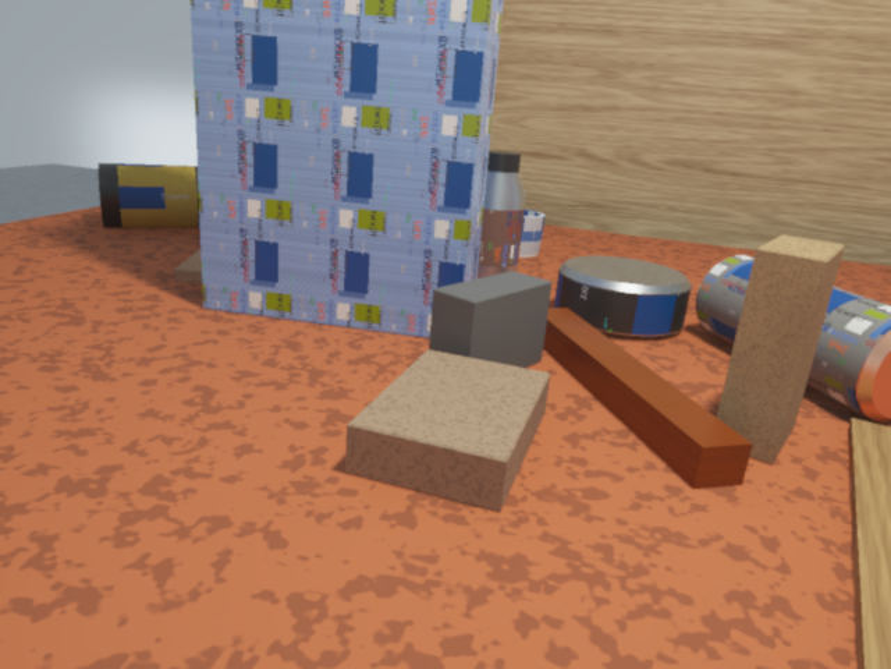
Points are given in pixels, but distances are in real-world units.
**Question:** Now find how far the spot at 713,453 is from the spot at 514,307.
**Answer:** approximately 120 mm

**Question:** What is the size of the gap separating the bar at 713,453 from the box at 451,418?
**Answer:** approximately 33 mm

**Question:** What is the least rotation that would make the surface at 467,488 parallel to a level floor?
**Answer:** approximately 90°

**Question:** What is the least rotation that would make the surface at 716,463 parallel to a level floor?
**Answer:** approximately 90°

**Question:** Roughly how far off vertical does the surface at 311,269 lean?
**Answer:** approximately 0°

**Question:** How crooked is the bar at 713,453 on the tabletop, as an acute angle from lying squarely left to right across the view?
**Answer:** approximately 75°

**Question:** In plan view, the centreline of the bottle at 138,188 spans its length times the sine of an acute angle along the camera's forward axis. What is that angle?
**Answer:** approximately 23°

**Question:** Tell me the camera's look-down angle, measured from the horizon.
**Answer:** approximately 19°

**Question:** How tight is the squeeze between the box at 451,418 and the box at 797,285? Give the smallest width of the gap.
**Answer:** approximately 72 mm

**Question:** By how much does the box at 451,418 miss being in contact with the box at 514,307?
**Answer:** approximately 5 mm

